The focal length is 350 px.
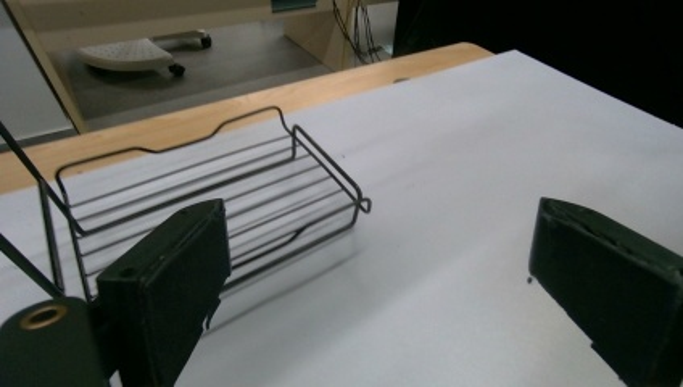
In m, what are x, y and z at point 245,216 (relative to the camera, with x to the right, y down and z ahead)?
(-0.086, 0.021, 0.313)

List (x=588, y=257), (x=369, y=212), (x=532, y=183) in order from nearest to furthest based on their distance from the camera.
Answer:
(x=588, y=257), (x=369, y=212), (x=532, y=183)

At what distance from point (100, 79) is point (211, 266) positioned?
191.7 cm

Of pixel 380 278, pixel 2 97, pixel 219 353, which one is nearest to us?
pixel 219 353

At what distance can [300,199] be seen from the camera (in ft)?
1.09

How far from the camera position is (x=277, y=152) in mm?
379

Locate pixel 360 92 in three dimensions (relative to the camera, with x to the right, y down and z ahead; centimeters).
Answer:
(2.7, -15.0, 52.0)

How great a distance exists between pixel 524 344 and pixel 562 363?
2.7 centimetres

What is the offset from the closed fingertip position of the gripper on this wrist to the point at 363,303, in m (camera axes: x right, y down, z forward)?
(0.006, 0.075, 0.150)

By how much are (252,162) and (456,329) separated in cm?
24.7

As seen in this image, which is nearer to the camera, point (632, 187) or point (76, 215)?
point (76, 215)

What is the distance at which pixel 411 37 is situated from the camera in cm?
146.6

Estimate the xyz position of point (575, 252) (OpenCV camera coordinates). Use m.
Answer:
(0.051, 0.013, 0.076)

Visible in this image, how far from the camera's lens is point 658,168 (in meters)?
0.42

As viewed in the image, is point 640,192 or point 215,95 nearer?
point 640,192

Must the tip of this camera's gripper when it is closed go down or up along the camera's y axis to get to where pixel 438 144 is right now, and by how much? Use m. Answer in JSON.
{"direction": "up", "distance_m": 0.067}

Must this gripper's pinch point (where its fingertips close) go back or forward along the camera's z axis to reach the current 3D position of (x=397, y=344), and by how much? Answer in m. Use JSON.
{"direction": "forward", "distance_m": 0.131}

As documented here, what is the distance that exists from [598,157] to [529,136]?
8.3 centimetres

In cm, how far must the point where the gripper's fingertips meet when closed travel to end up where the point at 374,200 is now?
22.9

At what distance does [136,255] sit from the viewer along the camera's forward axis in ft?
0.22

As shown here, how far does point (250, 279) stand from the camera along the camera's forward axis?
0.27 metres

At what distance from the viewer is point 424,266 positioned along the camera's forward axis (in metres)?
0.29

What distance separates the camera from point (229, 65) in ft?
5.85

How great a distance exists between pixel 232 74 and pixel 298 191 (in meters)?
1.57

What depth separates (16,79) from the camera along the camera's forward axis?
105.3cm

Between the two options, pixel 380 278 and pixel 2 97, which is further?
pixel 2 97

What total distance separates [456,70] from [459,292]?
1.356 feet
